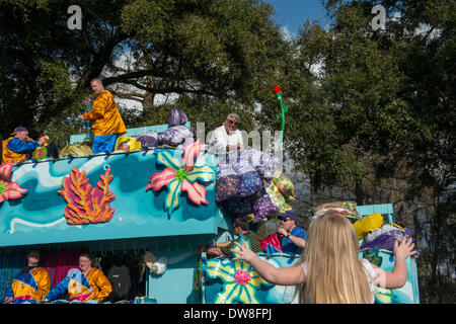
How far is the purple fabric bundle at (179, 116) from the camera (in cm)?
654.7
